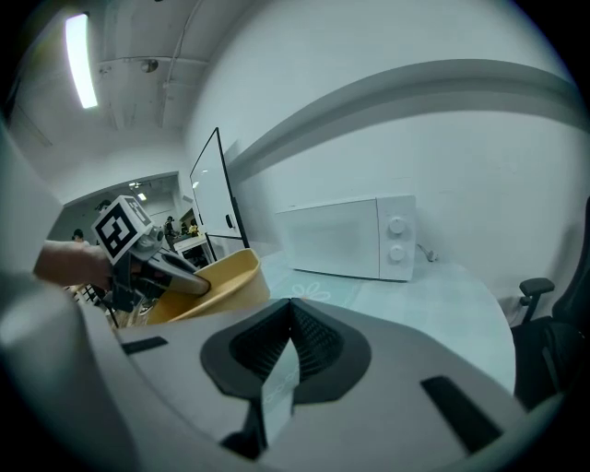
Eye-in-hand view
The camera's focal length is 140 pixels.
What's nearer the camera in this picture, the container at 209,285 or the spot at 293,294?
The container at 209,285

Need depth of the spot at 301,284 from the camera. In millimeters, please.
476 millimeters

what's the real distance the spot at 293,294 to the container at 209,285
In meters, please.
0.290 meters

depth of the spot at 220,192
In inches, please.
40.4 inches

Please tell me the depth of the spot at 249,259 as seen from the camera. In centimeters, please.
23.1 centimeters

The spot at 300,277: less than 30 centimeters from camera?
No

